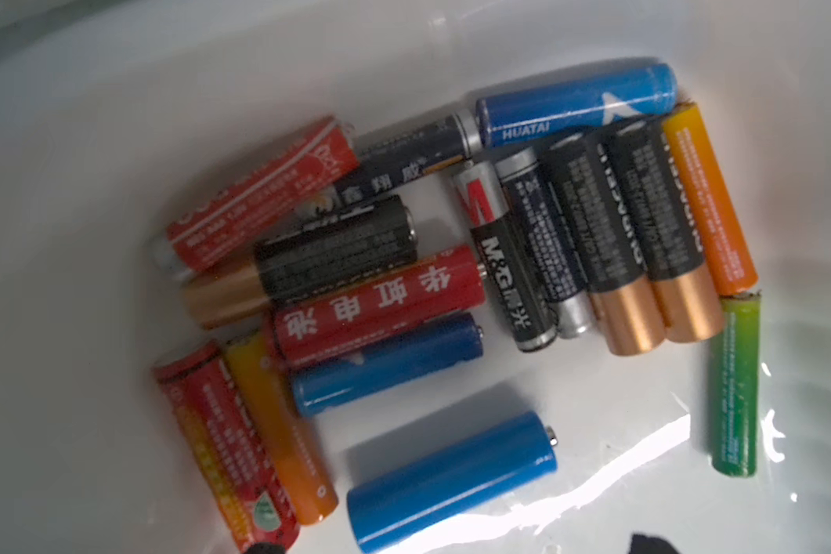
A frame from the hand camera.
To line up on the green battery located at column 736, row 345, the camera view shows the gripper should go up.
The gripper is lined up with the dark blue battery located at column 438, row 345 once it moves 0.4 cm left and 1.7 cm up.
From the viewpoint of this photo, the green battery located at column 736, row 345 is 12.4 cm away.
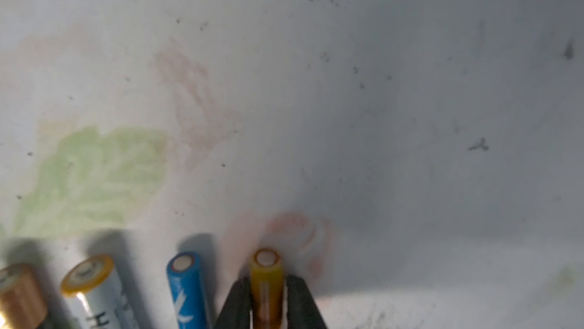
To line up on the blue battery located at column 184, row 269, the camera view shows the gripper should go up.
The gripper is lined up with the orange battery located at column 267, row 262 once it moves 0.2 cm right and 1.5 cm up.
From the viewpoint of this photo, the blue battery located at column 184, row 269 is 8.5 cm away.
